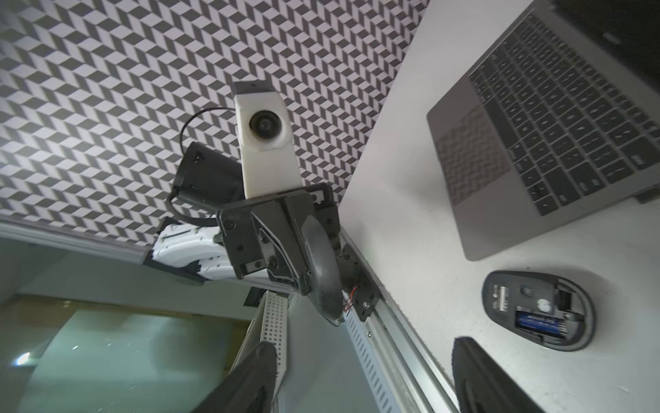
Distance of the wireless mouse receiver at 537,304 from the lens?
0.203 m

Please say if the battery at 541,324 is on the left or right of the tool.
Right

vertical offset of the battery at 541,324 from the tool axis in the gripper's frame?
Down by 0.082 m

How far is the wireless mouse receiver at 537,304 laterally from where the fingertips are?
Right by 0.173 m

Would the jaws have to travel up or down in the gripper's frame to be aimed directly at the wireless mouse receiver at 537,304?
Down

